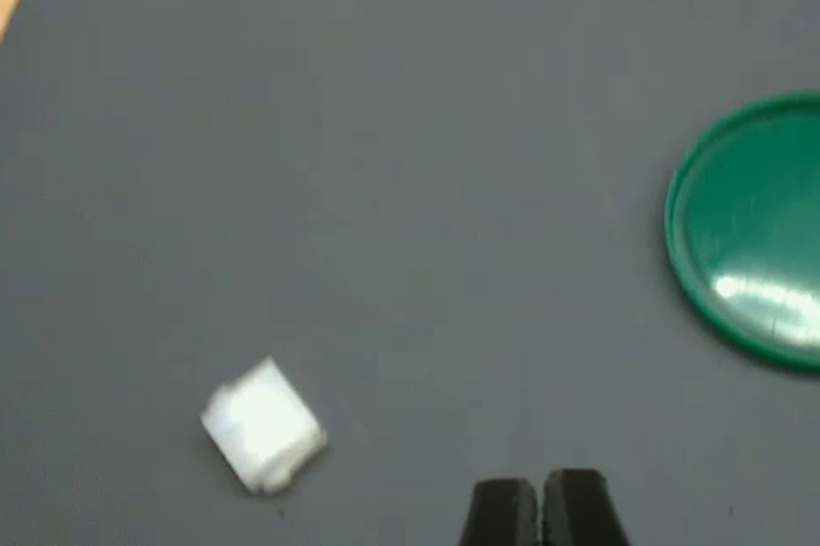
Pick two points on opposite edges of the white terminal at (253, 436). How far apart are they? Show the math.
Real size ≈ 2.4 cm
Edge pixels: (224, 456), (305, 402)
Size in the image = sqrt((305 - 224)^2 + (456 - 402)^2) = 97 px
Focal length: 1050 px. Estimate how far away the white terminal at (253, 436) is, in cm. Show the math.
Depth = focal length * real size / size in the image = 1050 * 2.4 / 97 = 26.0 cm
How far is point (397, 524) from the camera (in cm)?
27.1
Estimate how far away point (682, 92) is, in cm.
32.5
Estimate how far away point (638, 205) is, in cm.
30.8
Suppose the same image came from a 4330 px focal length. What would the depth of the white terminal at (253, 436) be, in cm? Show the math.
Depth = focal length * real size / size in the image = 4330 * 2.4 / 97 = 107.1 cm
